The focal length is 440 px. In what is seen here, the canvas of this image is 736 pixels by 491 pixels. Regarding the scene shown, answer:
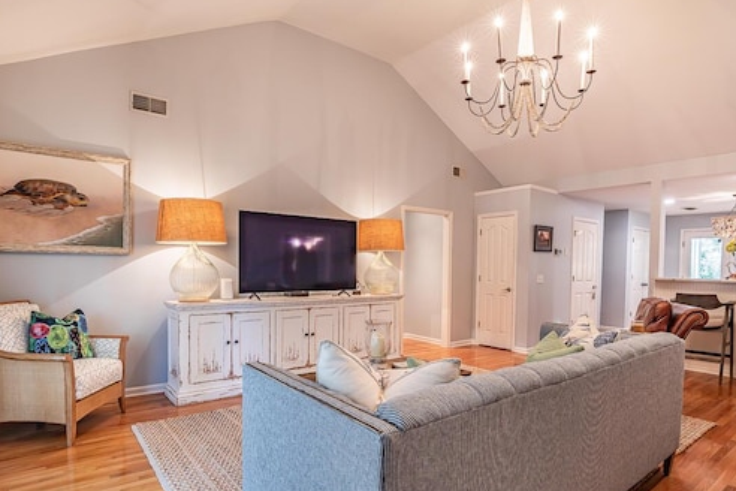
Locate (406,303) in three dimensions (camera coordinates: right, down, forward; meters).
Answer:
(0.63, 0.96, 7.24)

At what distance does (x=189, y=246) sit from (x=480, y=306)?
4.34 metres

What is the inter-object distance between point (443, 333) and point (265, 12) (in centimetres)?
458

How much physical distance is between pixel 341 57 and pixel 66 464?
4.81 m

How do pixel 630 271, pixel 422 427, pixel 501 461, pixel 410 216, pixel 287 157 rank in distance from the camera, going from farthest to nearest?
1. pixel 630 271
2. pixel 410 216
3. pixel 287 157
4. pixel 501 461
5. pixel 422 427

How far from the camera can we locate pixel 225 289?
4158mm

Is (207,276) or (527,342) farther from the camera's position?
(527,342)

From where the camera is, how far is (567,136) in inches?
233

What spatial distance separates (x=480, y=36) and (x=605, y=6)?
1.25m

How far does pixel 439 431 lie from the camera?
1.18 m

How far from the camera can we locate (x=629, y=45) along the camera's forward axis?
4533 millimetres

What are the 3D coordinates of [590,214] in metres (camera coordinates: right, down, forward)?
(3.67, -0.49, 7.36)

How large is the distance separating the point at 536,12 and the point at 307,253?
337 cm

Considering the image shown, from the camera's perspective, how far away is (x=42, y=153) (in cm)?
358

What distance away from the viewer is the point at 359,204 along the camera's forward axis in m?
5.54

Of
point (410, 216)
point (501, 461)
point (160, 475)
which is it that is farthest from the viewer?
point (410, 216)

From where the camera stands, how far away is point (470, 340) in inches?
266

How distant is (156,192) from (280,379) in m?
3.14

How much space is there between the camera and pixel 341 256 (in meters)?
5.11

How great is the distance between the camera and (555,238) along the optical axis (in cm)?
671

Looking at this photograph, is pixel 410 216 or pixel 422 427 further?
pixel 410 216

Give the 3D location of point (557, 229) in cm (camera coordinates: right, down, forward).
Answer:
(287, -22, 675)

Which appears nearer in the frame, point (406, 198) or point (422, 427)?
point (422, 427)
